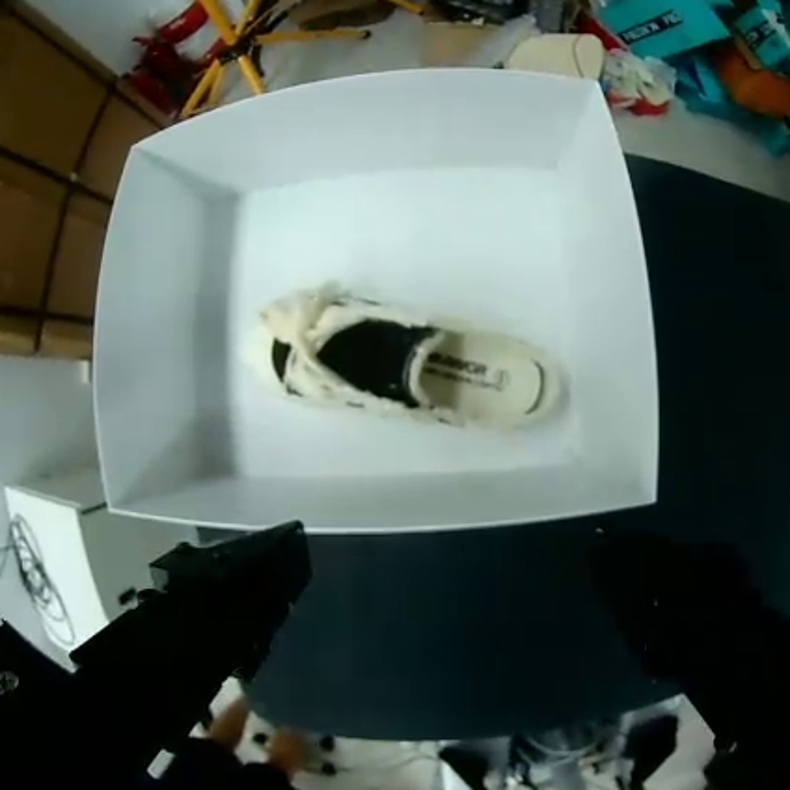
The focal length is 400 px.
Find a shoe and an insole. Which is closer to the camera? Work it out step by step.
Shoe: pixel (330, 345), depth ≈ 27.9 cm
Insole: pixel (479, 377), depth ≈ 31.7 cm
Depths: 27.9 < 31.7
Closer: shoe
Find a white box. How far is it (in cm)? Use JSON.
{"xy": [442, 190], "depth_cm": 34.0}
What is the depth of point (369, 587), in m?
0.34
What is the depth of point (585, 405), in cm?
32.1
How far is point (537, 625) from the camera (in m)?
0.35
